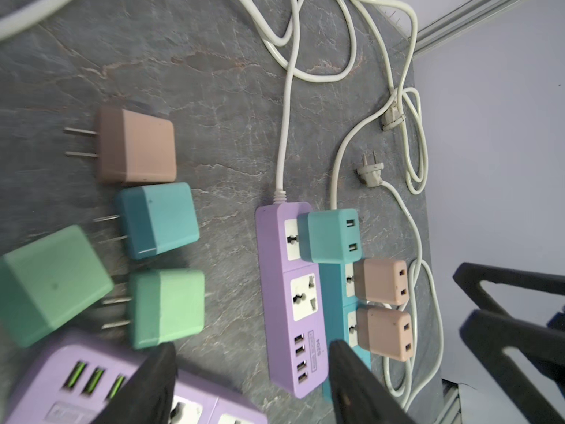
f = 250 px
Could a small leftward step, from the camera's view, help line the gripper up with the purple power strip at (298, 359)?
no

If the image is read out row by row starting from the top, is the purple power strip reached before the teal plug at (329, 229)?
no

